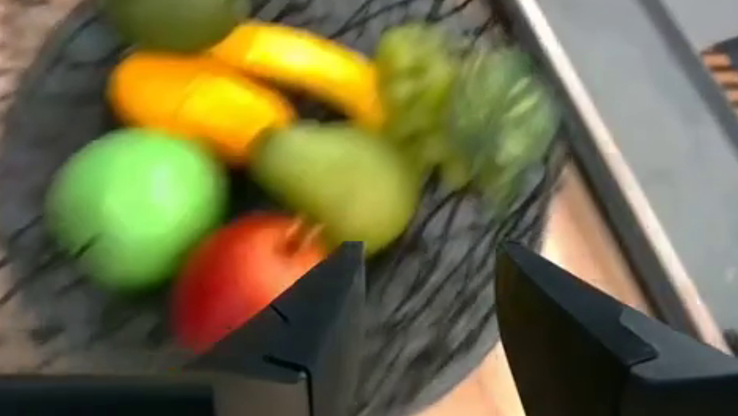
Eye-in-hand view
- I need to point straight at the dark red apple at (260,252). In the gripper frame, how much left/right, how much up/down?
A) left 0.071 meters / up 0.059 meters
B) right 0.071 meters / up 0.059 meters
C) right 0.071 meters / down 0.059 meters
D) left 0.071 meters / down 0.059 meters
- D
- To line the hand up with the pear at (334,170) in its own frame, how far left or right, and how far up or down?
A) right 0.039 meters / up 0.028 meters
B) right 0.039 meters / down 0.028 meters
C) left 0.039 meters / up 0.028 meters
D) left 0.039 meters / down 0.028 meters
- D
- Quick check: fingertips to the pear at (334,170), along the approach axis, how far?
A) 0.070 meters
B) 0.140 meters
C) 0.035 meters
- B
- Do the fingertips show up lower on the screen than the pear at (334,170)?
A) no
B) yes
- B
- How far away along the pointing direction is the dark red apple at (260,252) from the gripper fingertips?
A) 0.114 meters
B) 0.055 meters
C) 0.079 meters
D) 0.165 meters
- A
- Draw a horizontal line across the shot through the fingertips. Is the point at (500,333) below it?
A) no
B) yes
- B
